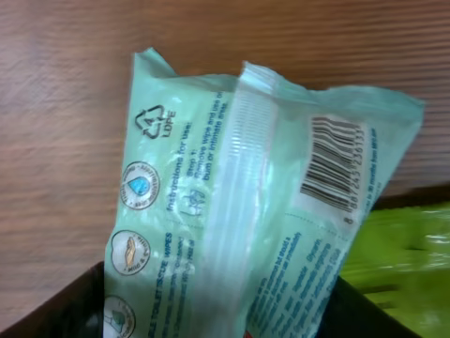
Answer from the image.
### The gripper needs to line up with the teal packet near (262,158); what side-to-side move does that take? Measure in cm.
Right 1.4 centimeters.

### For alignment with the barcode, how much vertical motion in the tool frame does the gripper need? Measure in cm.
Up 3.8 centimeters.

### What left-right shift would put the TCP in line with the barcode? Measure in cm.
Right 3.0 centimeters.

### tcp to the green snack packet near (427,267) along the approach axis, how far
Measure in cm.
Approximately 0.6 centimeters.

